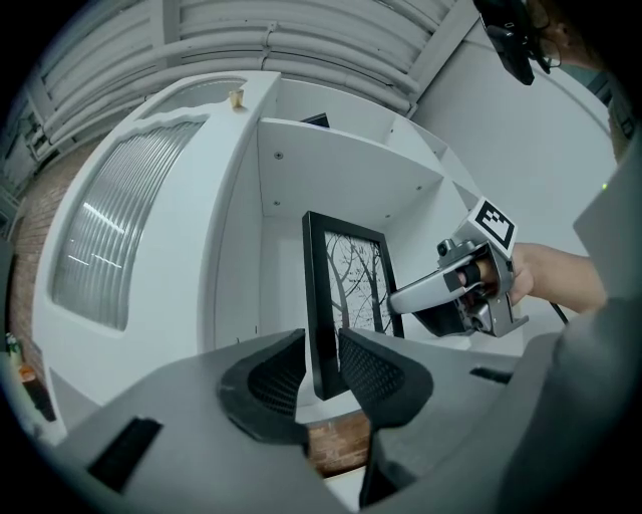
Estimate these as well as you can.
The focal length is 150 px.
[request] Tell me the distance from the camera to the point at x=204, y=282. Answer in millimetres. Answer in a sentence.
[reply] In camera coordinates, the point at x=204, y=282 has a depth of 75 mm.
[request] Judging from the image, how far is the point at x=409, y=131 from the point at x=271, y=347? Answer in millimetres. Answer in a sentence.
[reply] The point at x=409, y=131 and the point at x=271, y=347 sit about 611 mm from each other.
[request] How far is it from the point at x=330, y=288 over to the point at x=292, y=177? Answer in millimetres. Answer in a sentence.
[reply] The vector from the point at x=330, y=288 to the point at x=292, y=177 has a length of 241 mm.
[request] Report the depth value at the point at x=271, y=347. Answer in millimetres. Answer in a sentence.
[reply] The point at x=271, y=347 appears at a camera distance of 76 mm.
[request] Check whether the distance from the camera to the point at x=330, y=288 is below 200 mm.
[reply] yes
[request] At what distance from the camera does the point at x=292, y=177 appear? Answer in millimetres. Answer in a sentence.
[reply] Measured from the camera, the point at x=292, y=177 is 269 mm away.
